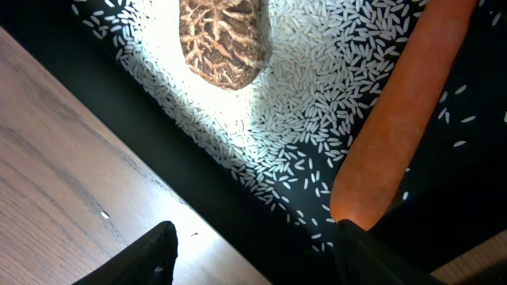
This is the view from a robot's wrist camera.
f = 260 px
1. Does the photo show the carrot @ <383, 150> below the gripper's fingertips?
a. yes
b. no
b
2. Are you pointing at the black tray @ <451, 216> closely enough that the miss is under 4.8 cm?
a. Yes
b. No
b
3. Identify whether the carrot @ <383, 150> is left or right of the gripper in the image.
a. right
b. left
a
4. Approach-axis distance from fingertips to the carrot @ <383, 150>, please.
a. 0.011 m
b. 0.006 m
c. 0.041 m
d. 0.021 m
c
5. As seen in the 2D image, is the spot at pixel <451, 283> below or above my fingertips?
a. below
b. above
a
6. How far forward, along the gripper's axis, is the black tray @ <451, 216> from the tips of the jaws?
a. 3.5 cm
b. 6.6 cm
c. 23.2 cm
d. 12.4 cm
a
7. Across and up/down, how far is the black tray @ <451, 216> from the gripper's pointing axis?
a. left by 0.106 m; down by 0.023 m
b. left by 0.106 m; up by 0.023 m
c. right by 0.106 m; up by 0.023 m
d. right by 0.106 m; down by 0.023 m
d
